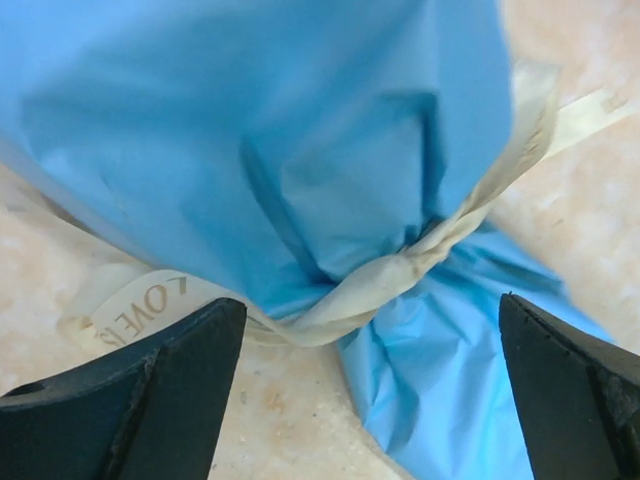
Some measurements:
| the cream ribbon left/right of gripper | Left. |
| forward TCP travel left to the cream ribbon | 2.9cm. |
